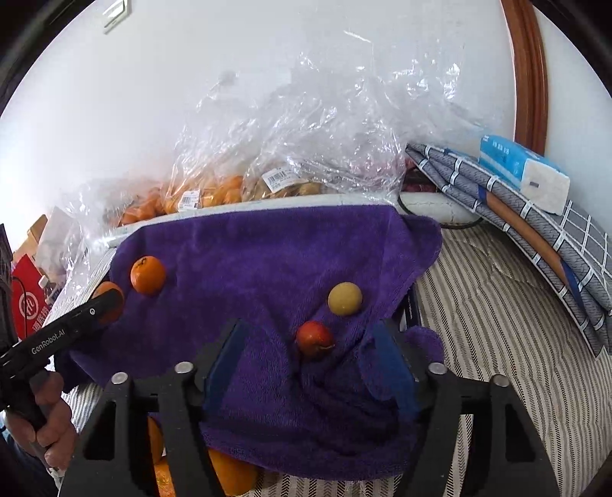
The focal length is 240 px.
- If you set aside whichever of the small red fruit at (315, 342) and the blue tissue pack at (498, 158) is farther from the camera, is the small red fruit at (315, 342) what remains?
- Yes.
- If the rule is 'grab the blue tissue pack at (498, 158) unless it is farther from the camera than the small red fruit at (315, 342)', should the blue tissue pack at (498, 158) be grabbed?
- No.
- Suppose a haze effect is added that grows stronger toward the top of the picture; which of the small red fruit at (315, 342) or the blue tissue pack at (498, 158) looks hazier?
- The blue tissue pack.
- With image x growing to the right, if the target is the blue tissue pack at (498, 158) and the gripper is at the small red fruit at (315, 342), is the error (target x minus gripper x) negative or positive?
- Positive.
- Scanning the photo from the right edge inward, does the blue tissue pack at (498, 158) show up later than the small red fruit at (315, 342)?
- No.
